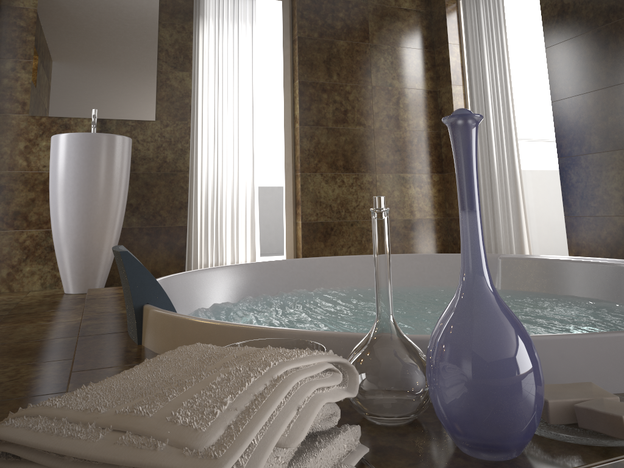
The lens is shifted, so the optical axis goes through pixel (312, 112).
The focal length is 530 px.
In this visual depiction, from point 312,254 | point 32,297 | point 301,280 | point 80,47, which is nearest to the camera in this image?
point 301,280

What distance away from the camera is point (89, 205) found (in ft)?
9.75

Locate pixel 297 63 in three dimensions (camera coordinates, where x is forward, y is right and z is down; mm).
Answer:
(4089, -111, -387)

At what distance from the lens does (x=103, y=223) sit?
3010mm

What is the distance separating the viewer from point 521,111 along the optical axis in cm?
425

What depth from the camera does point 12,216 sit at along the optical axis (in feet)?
10.5

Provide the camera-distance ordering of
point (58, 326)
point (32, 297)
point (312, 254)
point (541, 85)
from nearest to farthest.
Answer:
point (58, 326) → point (32, 297) → point (312, 254) → point (541, 85)

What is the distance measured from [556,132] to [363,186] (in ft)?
4.75

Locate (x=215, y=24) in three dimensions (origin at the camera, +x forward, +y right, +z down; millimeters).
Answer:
(3860, -708, -646)

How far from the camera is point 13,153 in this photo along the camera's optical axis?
128 inches

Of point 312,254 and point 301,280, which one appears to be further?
point 312,254

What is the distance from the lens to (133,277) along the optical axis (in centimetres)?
121

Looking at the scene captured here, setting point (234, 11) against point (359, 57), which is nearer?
point (234, 11)

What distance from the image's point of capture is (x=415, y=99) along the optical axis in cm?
442

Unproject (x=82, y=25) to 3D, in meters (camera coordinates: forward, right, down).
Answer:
(3.54, -1.54, -0.59)

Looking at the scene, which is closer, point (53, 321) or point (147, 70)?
point (53, 321)

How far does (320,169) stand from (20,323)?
2278 mm

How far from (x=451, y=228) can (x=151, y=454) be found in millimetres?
4097

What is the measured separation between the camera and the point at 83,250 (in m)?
2.95

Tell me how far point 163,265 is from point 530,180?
282 cm

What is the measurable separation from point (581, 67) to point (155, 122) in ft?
9.00

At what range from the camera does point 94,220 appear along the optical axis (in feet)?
9.77

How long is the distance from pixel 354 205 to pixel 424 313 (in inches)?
93.0
